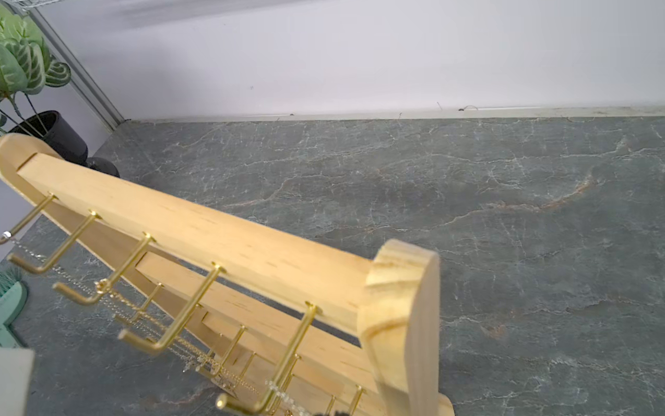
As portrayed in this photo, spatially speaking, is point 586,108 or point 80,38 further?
point 80,38

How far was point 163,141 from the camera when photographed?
27.54 inches

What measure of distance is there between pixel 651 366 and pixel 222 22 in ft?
2.178

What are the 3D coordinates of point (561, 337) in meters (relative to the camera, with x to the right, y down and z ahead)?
(0.213, 0.113, 0.321)

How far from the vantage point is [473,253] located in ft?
1.297

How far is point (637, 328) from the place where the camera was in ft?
1.026

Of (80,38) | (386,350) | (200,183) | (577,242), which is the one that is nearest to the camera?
(386,350)

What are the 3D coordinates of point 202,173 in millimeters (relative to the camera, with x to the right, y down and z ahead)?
(-225, -53, 606)

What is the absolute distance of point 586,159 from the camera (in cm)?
43.7

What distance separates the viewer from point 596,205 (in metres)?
0.396

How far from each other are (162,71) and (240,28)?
21.4 cm

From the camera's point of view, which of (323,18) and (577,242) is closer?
(577,242)

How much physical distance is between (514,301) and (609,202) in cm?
16.0

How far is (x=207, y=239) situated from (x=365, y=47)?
1.581 feet

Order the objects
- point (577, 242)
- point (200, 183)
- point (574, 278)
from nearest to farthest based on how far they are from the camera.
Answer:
1. point (574, 278)
2. point (577, 242)
3. point (200, 183)

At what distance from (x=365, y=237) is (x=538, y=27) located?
12.62 inches

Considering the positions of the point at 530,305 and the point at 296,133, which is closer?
the point at 530,305

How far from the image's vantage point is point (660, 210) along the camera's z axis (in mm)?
376

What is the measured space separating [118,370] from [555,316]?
48.6cm

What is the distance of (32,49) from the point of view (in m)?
0.444

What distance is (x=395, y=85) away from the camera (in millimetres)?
564

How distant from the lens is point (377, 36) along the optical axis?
0.521 m

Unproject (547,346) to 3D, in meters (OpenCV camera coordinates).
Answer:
(0.198, 0.120, 0.319)
